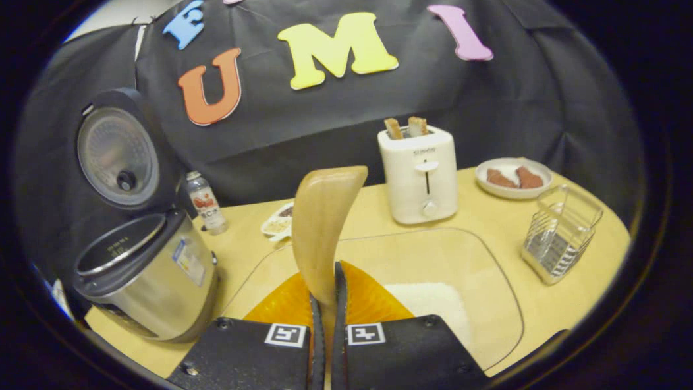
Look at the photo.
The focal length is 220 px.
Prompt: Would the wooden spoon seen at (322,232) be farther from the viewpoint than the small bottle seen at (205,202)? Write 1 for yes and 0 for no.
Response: 0

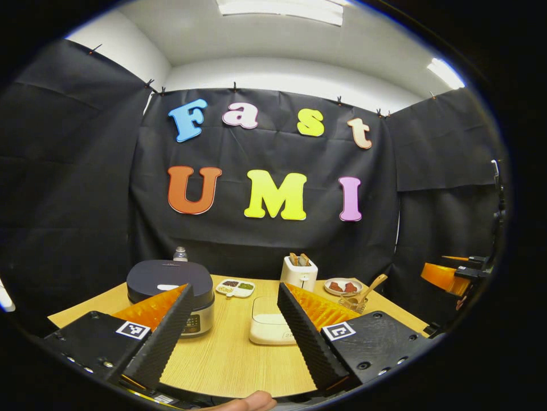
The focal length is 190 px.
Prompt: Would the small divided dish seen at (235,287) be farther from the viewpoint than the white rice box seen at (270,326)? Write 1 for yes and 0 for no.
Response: 1

